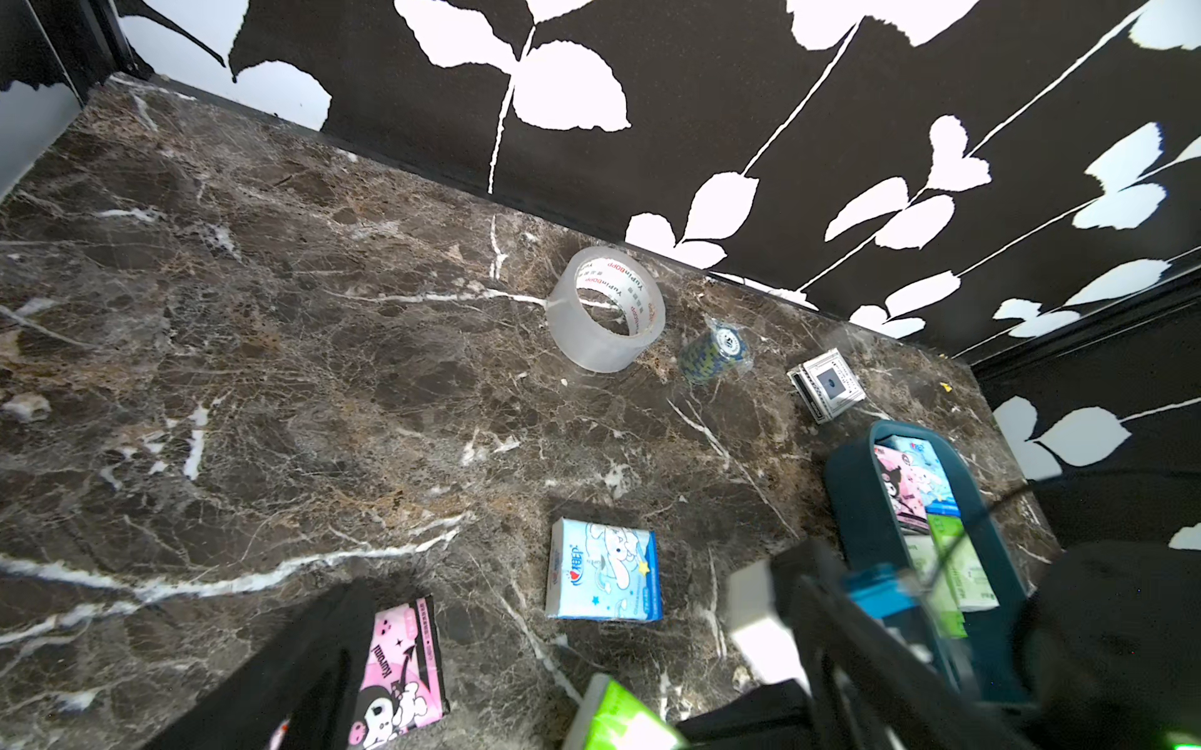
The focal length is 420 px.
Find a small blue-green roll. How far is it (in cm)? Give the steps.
Location: (715, 352)
Edges: (683, 374), (740, 336)
Size in the image = sqrt((740 - 683)**2 + (374 - 336)**2) = 69 px
Actual size ~ 6.2 cm
Distance = focal length * actual size / size in the image = 420 * 6.2 / 69 = 37.7 cm
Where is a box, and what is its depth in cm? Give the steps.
Location: (602, 576)
Edges: (549, 567), (657, 573)
Size in the image = sqrt((657 - 549)**2 + (573 - 567)**2) = 108 px
Actual size ~ 7.5 cm
Distance = focal length * actual size / size in the image = 420 * 7.5 / 108 = 29.2 cm
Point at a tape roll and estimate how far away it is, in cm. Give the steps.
Location: (602, 269)
Edges: (569, 357), (639, 265)
Size in the image = sqrt((639 - 569)**2 + (357 - 265)**2) = 116 px
Actual size ~ 10.7 cm
Distance = focal length * actual size / size in the image = 420 * 10.7 / 116 = 38.7 cm
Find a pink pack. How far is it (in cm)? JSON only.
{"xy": [402, 694], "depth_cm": 20.1}
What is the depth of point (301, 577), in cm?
22.7
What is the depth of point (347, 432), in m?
0.267
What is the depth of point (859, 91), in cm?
37.2
